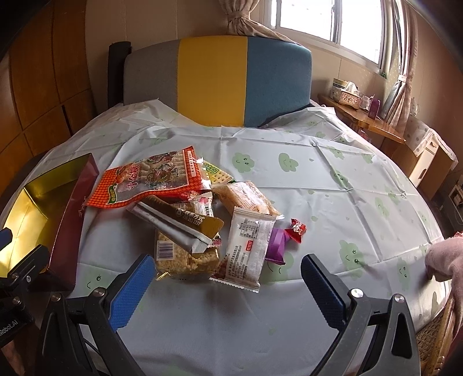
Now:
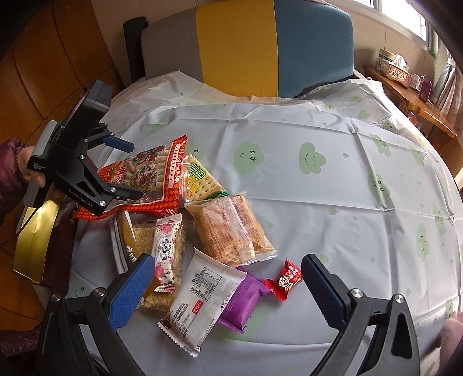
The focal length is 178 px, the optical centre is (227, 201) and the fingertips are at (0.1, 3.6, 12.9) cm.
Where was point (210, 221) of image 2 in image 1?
[236, 194]
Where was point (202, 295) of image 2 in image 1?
[250, 236]
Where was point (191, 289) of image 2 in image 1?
[240, 234]
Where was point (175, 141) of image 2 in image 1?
[185, 149]
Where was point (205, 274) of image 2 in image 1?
[248, 222]
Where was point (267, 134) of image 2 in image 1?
[253, 148]
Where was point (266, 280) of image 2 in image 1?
[284, 230]
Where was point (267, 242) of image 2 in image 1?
[275, 209]
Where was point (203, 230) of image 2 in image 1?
[231, 201]
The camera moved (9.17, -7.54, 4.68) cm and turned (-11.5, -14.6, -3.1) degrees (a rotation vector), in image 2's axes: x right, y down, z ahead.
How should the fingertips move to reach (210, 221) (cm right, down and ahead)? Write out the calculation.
Same point in image 1: (236, 194)
Lens distortion: small
With the camera's turn undone = (236, 194) rotated by (11.5, 14.6, 3.1) degrees = (286, 158)
Disparity in x = 286 − 210 = 76 px
Pixels from centre = 286 − 227 = 59 px
Depth = (focal length × move right − pixels from centre × move ahead) / disparity = (178 × 9.17 − 59 × 4.68) / 76 = (1632.26 − 276.12) / 76 = 1356.14 / 76 = 17.8 cm
Right of the camera = (x − centre x) × depth / focal length = (210 − 227) × 17.8 / 178 = -1.7 cm
Down from the camera = (y − centre y) × depth / focal length = (221 − 201) × 17.8 / 178 = 2.0 cm
Offset = (right, down, depth) − fingertips = (-1.7, 2.0, 17.8) − (0.1, 3.6, 12.9) = (-1.8, -1.6, 4.9) cm
Between the fingers? no
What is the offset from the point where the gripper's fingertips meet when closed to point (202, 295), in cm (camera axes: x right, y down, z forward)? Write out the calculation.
Same point in image 1: (250, 236)
Lens distortion: significant, but it mostly cancels in the depth
With the camera's turn undone = (250, 236) rotated by (11.5, 14.6, 3.1) degrees = (297, 203)
Disparity in x = 297 − 202 = 95 px
Pixels from centre = 297 − 227 = 70 px
Depth = (focal length × move right − pixels from centre × move ahead) / disparity = (178 × 9.17 − 70 × 4.68) / 95 = (1632.26 − 327.6) / 95 = 1304.66 / 95 = 13.7 cm
Right of the camera ≈ -2.1 cm
Down from the camera ≈ 8.0 cm
Offset = (right, down, depth) − fingertips = (-2.1, 8.0, 13.7) − (0.1, 3.6, 12.9) = (-2.2, 4.4, 0.8) cm
Between the fingers? no
